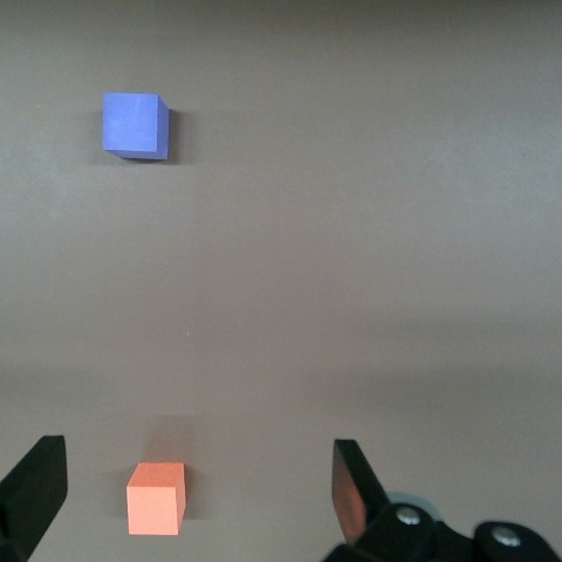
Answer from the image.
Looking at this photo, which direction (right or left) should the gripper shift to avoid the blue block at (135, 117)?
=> right
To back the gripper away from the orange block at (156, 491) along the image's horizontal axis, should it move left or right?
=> right
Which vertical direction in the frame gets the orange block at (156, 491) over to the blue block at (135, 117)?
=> up
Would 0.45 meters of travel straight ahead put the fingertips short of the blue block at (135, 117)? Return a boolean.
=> false
